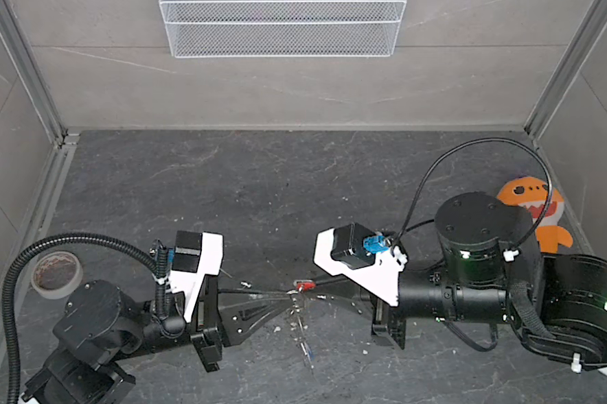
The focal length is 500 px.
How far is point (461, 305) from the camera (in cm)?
43.9
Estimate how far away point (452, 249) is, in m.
0.40
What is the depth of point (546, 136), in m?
1.25
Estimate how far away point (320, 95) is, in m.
1.19
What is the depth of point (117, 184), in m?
1.14
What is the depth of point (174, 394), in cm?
84.1
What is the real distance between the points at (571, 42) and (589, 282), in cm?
85.6
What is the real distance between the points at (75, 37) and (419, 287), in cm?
91.1
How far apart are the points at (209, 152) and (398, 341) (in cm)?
79.4
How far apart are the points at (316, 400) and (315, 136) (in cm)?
61.0
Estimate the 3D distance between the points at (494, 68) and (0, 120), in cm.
105.9
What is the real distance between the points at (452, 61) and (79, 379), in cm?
96.0
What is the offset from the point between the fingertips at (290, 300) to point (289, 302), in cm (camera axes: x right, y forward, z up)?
-0.2, -0.4, 0.0
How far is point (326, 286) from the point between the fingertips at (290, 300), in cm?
5.8
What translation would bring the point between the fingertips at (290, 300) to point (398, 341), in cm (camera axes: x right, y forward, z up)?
10.1, -6.8, -2.2
